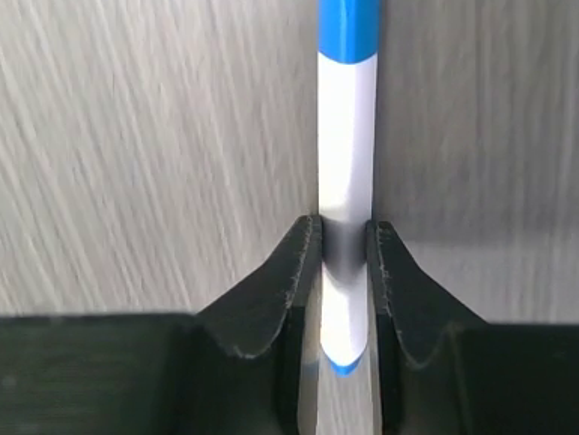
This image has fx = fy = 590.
### How far from pixel (x=56, y=104) is pixel (x=427, y=60)? (Unit: inches) Tell me briefly.
Just about 3.6 in.

### how far between pixel (x=215, y=212) and pixel (x=337, y=36)
(Unit: inches) Tell me briefly.
Close to 2.5 in.

### need distance pixel (x=226, y=392) to pixel (x=376, y=66)
(Unit: inches) Tell me briefly.
They're about 3.8 in apart.

### Quick one: pixel (x=215, y=212) or pixel (x=337, y=36), which is farther out from the camera? Tell me briefly.
The farther one is pixel (x=215, y=212).

### How much distance separates the camera from pixel (x=427, y=60)? (Unit: inches) Tell me briefly.
Estimated at 5.0 in.

### Estimate the distance between the camera and pixel (x=376, y=66). (Unit: inches) Tell me briefly.
I'd say 5.1 in.

### In this picture, how far from the camera is pixel (x=56, y=104)? (Unit: inches) Tell me briefly.
Roughly 5.9 in.

